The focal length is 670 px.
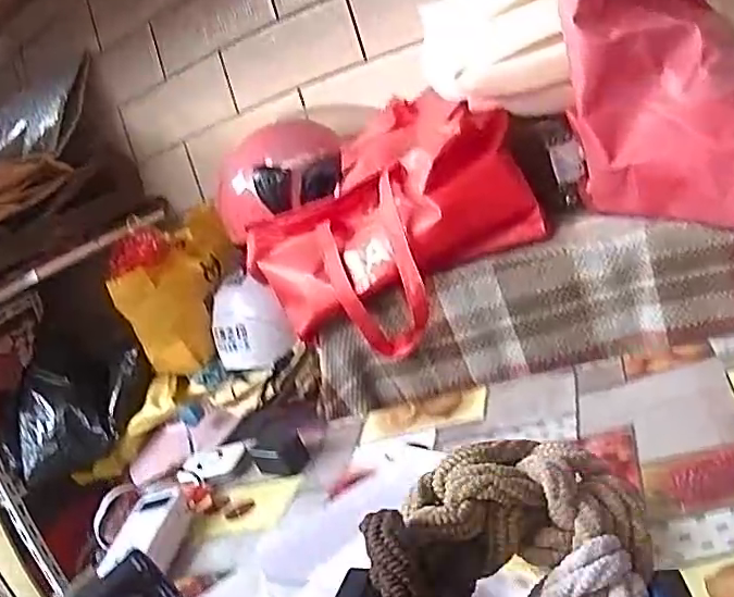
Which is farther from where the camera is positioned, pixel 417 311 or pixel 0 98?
pixel 0 98

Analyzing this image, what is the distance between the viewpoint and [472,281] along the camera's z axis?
2.793ft

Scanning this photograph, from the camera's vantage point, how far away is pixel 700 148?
665mm

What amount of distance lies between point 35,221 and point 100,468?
0.52 m

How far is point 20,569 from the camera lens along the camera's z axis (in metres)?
1.18

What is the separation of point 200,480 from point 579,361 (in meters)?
0.51

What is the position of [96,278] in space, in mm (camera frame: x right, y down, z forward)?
(-577, -59, 1345)

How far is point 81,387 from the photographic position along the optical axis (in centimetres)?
121.1

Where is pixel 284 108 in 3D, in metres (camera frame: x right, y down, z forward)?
(-0.164, -0.356, 1.222)

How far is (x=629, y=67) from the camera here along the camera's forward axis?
703mm

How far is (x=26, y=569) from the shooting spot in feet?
3.89

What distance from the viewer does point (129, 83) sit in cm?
130.5

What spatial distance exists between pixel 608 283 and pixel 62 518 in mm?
1174

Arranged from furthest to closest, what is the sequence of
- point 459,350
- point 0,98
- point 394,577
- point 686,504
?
point 0,98
point 459,350
point 686,504
point 394,577

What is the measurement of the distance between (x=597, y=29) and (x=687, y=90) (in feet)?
0.41

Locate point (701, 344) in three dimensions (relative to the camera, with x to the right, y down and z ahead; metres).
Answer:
(0.365, 0.043, 0.670)

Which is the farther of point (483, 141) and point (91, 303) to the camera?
point (91, 303)

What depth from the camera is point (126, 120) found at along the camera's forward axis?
4.384 ft

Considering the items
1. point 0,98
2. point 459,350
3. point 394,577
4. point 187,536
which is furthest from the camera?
point 0,98

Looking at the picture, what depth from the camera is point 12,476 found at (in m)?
1.18

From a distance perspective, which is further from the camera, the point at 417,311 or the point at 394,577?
the point at 417,311

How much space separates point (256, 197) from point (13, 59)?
2.943ft

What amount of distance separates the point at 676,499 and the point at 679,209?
1.253 feet
